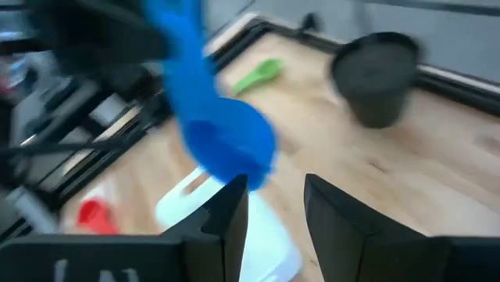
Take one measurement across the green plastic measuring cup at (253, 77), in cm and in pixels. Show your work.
Real span ≈ 13.0 cm
Edges: (233, 88), (281, 63)
Span in the image = √((281 − 233)² + (88 − 63)²) = 54 px
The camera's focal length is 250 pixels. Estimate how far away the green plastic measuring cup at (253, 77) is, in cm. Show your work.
Distance = focal length × real span / span in the image = 250 × 13.0 / 54 = 60.2 cm
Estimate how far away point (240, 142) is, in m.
0.155
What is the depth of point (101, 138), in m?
0.737
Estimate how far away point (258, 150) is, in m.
0.157
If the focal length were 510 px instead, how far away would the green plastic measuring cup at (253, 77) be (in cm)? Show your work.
Distance = focal length × real span / span in the image = 510 × 13.0 / 54 = 122.8 cm
